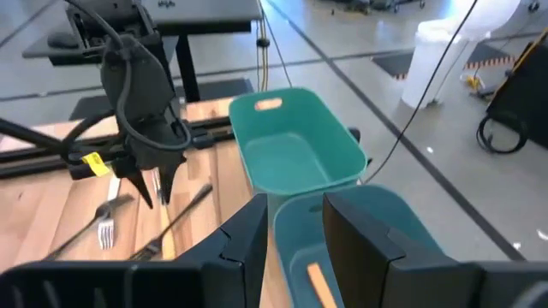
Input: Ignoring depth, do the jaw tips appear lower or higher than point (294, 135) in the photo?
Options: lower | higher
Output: lower
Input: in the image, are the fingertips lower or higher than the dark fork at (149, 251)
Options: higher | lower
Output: higher
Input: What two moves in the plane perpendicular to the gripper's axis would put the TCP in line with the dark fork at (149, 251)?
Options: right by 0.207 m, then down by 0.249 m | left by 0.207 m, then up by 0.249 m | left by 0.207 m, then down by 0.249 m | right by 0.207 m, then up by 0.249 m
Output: left by 0.207 m, then down by 0.249 m
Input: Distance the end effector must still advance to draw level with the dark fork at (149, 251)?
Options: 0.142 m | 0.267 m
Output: 0.267 m
